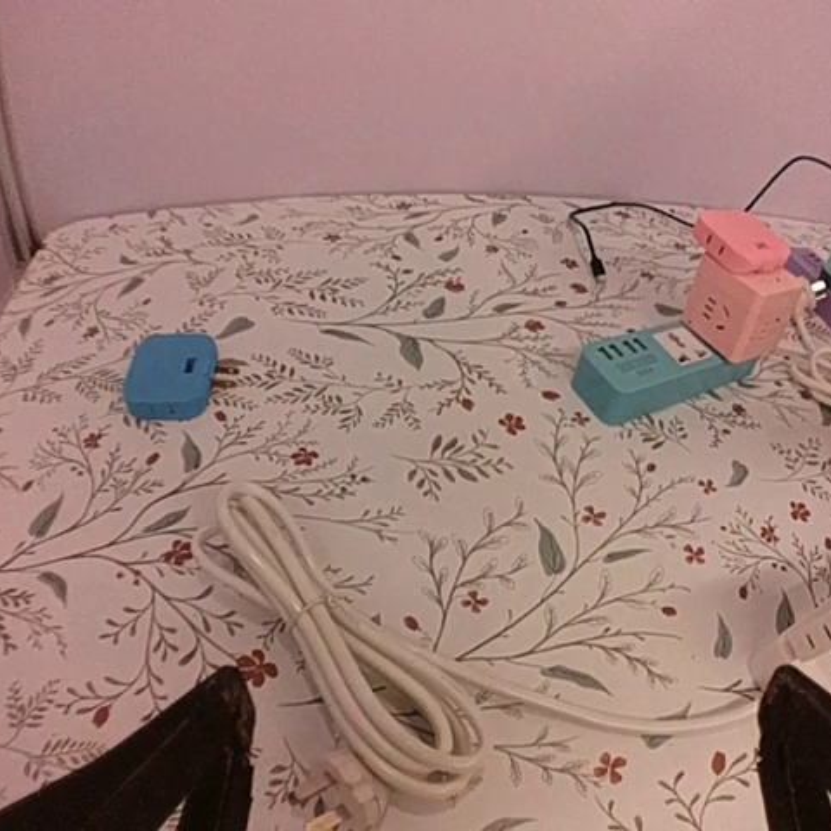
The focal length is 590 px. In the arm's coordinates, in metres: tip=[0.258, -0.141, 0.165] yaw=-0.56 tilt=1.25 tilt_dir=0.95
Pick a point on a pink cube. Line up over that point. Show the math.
Pink cube: at (740, 312)
Going straight down, the gripper lands at: (434, 815)
Error right in the picture ≈ 0.174 m
Error up in the picture ≈ 0.286 m
Picture right, in the arm's axes = (cos(yaw), sin(yaw)) = (cos(-0.56), sin(-0.56)) = (0.847, -0.531)
Picture up, in the arm's axes = (-sin(yaw), cos(yaw)) = (0.531, 0.847)
Move = error right * picture right + error up * picture up = 0.174 * (0.847, -0.531) + 0.286 * (0.531, 0.847) = (0.299, 0.150) m
Target = tip + move = (0.258, -0.141) + (0.299, 0.150) = (0.557, 0.009) m
Distance to move = sqrt(0.299^2 + 0.150^2) = 0.335 m
Already lined up (within 0.02 m)? 0.335 >= 0.02, so no
